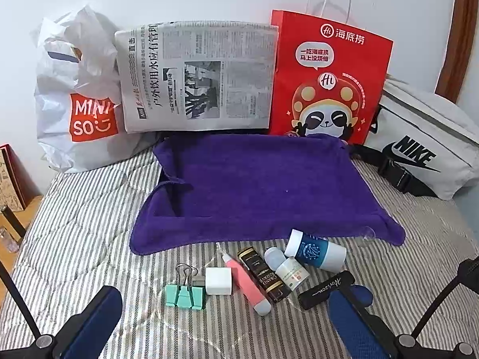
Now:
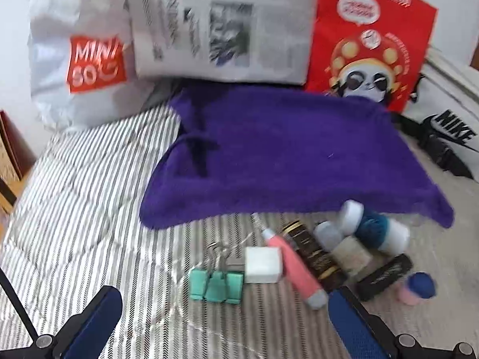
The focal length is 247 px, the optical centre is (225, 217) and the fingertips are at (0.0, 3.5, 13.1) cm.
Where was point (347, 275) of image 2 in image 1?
[289, 289]
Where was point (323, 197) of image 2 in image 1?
[279, 226]
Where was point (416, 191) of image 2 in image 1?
[364, 216]
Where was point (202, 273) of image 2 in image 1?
[174, 287]
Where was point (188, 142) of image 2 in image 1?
[167, 187]
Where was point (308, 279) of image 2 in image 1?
[257, 292]
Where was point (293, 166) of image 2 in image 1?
[255, 201]
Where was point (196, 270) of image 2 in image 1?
[170, 285]
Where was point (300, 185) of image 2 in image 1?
[260, 217]
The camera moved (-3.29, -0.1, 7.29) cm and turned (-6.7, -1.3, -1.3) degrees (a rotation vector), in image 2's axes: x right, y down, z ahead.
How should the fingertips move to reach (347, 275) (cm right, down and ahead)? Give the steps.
Match in image 1: (289, 289)
Lens distortion: too large to triangulate
Depth ≈ 19.9 cm
Right of the camera ≈ 10.9 cm
Down from the camera ≈ 5.2 cm
From the fingertips = (right, down, depth) − fingertips = (10.9, 5.2, 19.9) − (0.0, 3.5, 13.1) = (10.9, 1.7, 6.8) cm
Between the fingers? no
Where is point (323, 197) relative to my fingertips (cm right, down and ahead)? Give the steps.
Match in image 1: (279, 226)
Lens distortion: too large to triangulate
Depth ≈ 23.1 cm
Right of the camera ≈ 9.7 cm
Down from the camera ≈ -2.0 cm
From the fingertips = (right, down, depth) − fingertips = (9.7, -2.0, 23.1) − (0.0, 3.5, 13.1) = (9.7, -5.5, 10.0) cm
Between the fingers? no
